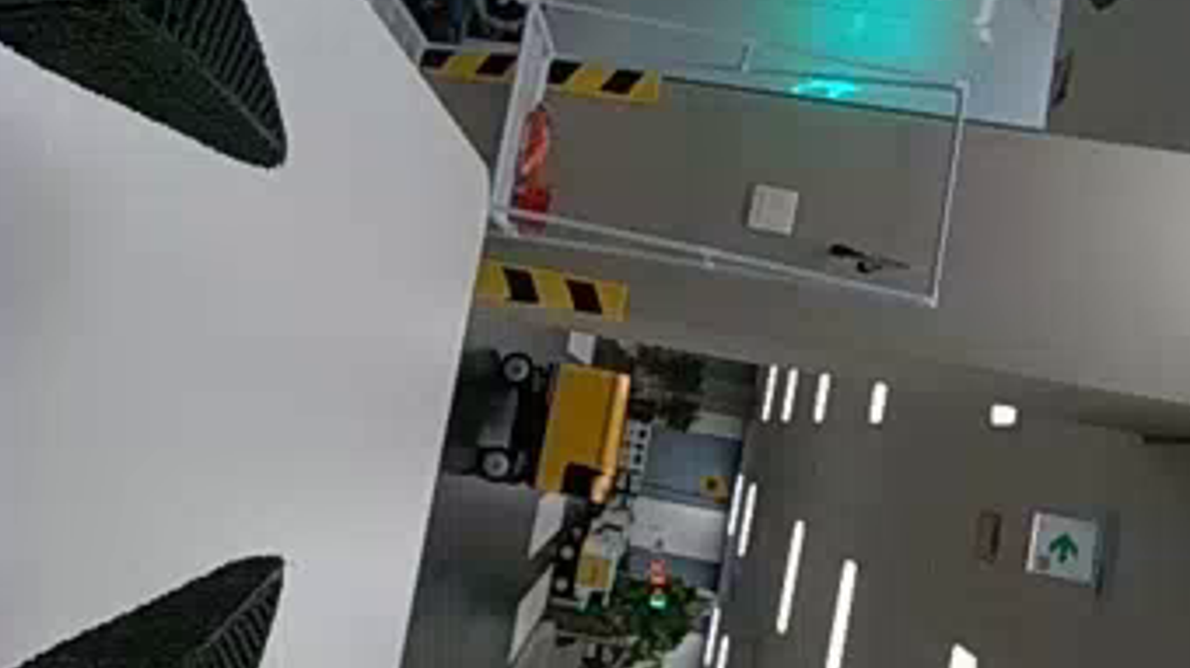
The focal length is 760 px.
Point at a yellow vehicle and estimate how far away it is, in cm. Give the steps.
Position in the image: (558, 452)
Edge pixels: (543, 487), (569, 364)
Size in the image = √((569 − 543)² + (487 − 364)²) = 126 px
Actual size ≈ 69.5 cm
Depth = focal length × actual size ÷ size in the image = 760 × 69.5 ÷ 126 = 419.2 cm
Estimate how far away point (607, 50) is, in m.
2.242
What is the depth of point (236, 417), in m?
0.321
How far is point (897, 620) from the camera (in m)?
4.987
